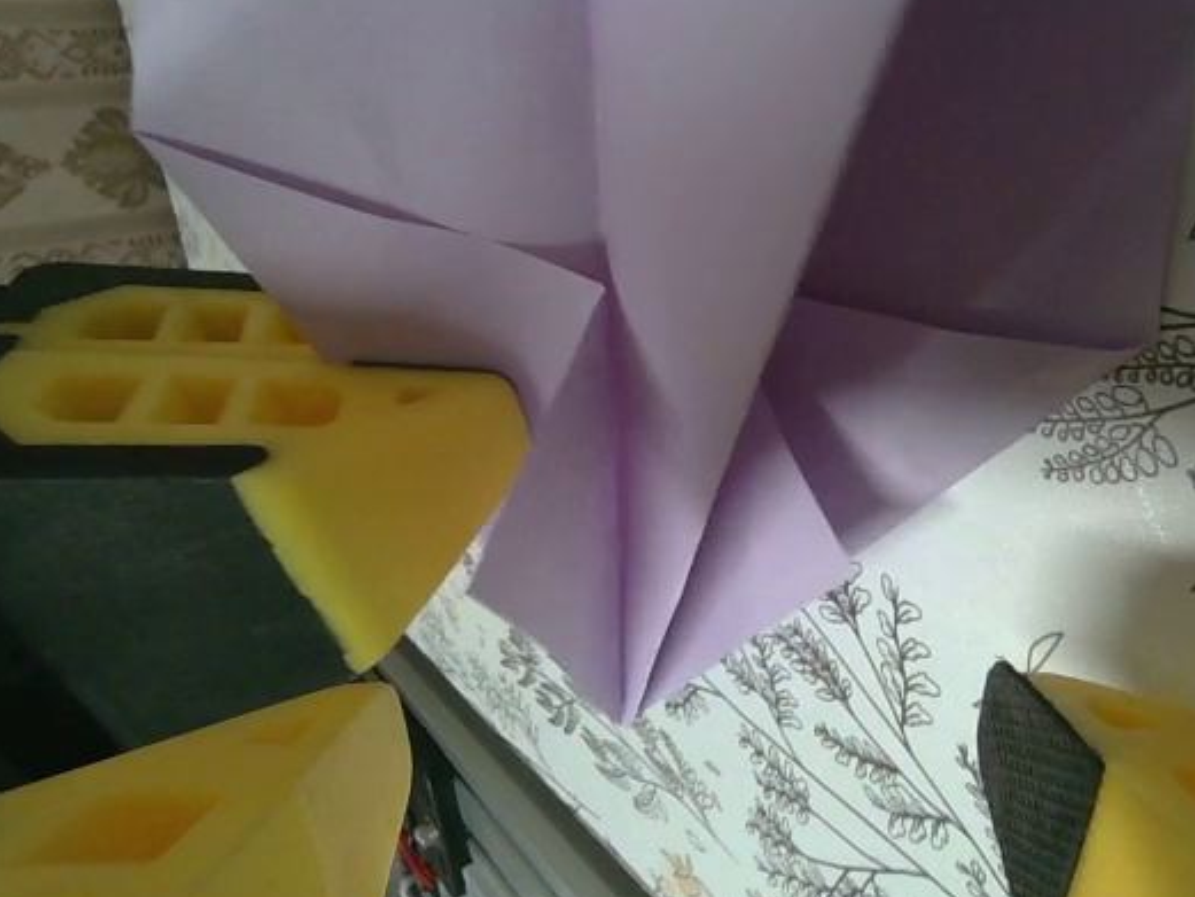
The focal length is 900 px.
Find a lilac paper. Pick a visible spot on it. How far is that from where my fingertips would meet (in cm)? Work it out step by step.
Where the fingertips would meet: at (701, 719), depth ≈ 9.3 cm
Lilac paper: at (533, 104), depth ≈ 10.4 cm
Forward = object depth − fingertip depth = 10.4 − 9.3 = 1.1 cm
Right of the fingertips ≈ -1.9 cm
Down from the fingertips ≈ -6.7 cm
Straight-line distance = √(forward² + right² + down²) = √(1.1² + (-1.9)² + (-6.7)²) = 7.1 cm
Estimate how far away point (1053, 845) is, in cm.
7.8
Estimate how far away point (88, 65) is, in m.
0.603
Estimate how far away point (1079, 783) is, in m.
0.074
